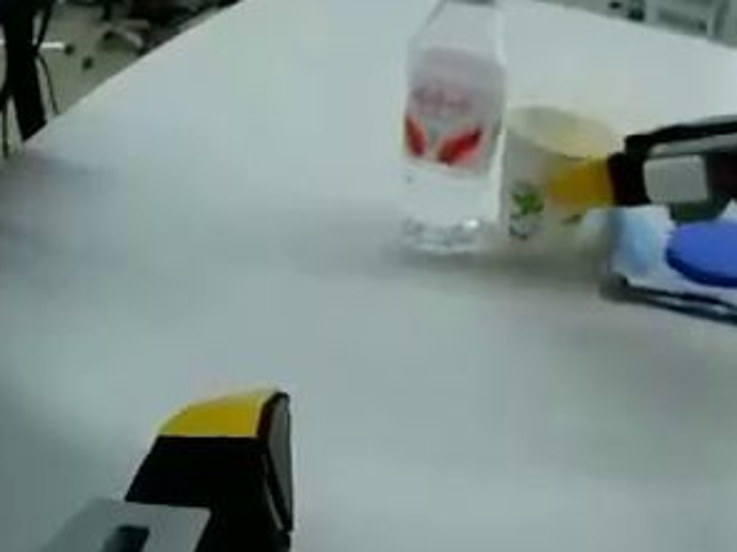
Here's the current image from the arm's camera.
Depth estimate for the point at (515, 26), please. (Unit: inches)
Answer:
30.2 in
Estimate depth: the point at (323, 156). (Unit: inches)
Answer:
16.1 in
I need to know which is nearer the camera, the point at (450, 178) or the point at (500, 8).
Answer:
The point at (500, 8)
Camera-to-point at (478, 3) range? (Unit: inches)
Answer:
9.3 in
Out of the point at (271, 475) and the point at (385, 116), which one is the farther away?
Answer:
The point at (385, 116)
